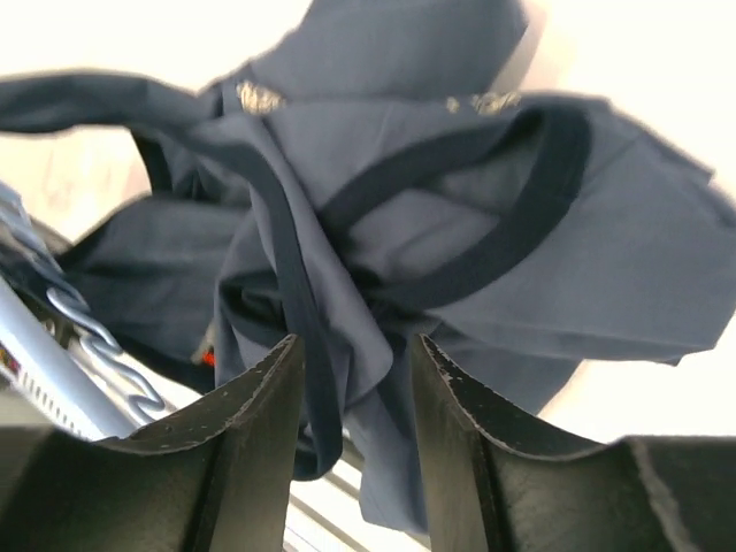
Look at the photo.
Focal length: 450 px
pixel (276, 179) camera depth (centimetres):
20.7
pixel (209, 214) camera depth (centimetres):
26.4
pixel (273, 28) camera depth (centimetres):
29.6
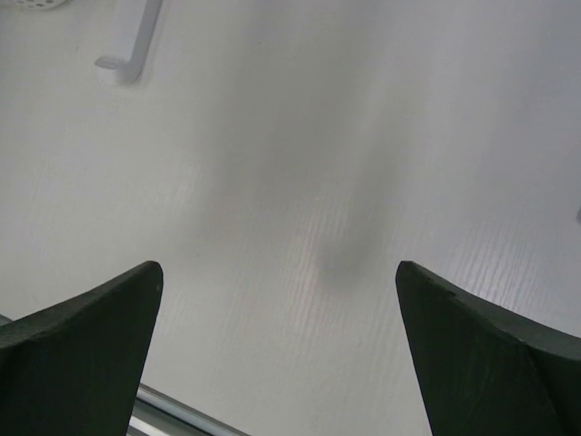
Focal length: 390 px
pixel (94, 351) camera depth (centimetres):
9.6
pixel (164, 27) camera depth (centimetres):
35.2
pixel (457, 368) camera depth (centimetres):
9.9
